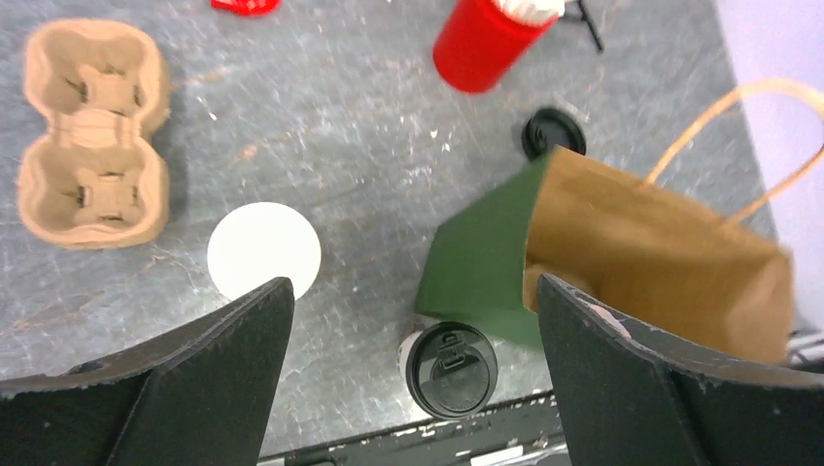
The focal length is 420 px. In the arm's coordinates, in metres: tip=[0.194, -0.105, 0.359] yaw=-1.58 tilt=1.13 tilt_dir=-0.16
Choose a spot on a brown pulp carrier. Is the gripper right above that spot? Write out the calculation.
Brown pulp carrier: at (92, 136)
Spot straight below the gripper: (325, 319)
Gap right in the picture ~ -0.219 m
Gap up in the picture ~ 0.159 m
Picture right, in the arm's axes = (cos(yaw), sin(yaw)) = (cos(-1.58), sin(-1.58)) = (-0.009, -1.000)
Picture up, in the arm's axes = (-sin(yaw), cos(yaw)) = (1.000, -0.009)
Move = gap right * picture right + gap up * picture up = -0.219 * (-0.009, -1.000) + 0.159 * (1.000, -0.009) = (0.161, 0.218) m
Goal = tip + move = (0.194, -0.105) + (0.161, 0.218) = (0.355, 0.113) m
Length of the move = sqrt(0.161**2 + 0.218**2) = 0.271 m
Lined up (within 0.02 m)? 0.271 >= 0.02, so no
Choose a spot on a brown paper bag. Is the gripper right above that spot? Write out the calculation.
Brown paper bag: at (651, 252)
Spot straight below the gripper: (325, 319)
Gap right in the picture ~ 0.259 m
Gap up in the picture ~ 0.049 m
Picture right, in the arm's axes = (cos(yaw), sin(yaw)) = (cos(-1.58), sin(-1.58)) = (-0.009, -1.000)
Picture up, in the arm's axes = (-sin(yaw), cos(yaw)) = (1.000, -0.009)
Move = gap right * picture right + gap up * picture up = 0.259 * (-0.009, -1.000) + 0.049 * (1.000, -0.009) = (0.047, -0.259) m
Goal = tip + move = (0.194, -0.105) + (0.047, -0.259) = (0.241, -0.364) m
Length of the move = sqrt(0.047**2 + (-0.259)**2) = 0.263 m
Lined up (within 0.02 m)? 0.263 >= 0.02, so no
